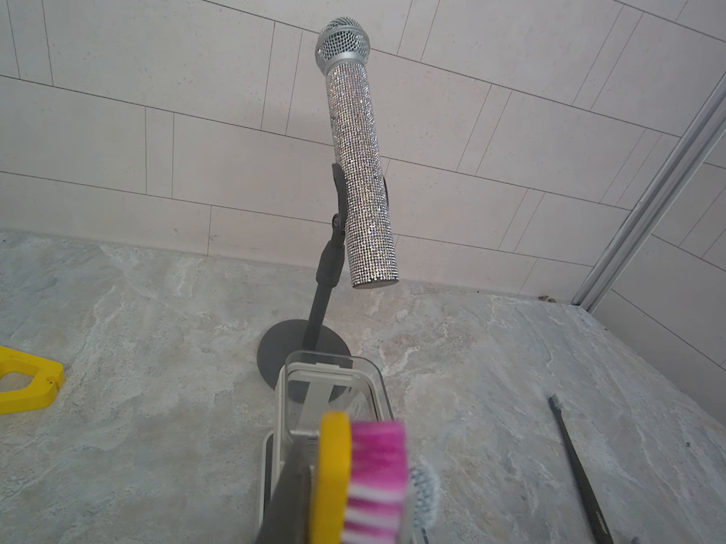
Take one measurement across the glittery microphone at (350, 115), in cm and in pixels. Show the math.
Physical size ≈ 21.9 cm
Opposite edges: (338, 18), (372, 287)
Size in the image = √((372 - 338)² + (287 - 18)²) = 271 px
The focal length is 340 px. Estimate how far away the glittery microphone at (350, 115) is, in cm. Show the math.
Distance from the camera = focal length × physical size / size in the image = 340 × 21.9 / 271 = 27.5 cm
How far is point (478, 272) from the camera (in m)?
0.667
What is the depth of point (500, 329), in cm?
55.5
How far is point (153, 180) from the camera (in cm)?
50.5
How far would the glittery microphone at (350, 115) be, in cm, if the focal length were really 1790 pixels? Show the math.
Distance from the camera = focal length × physical size / size in the image = 1790 × 21.9 / 271 = 144.7 cm
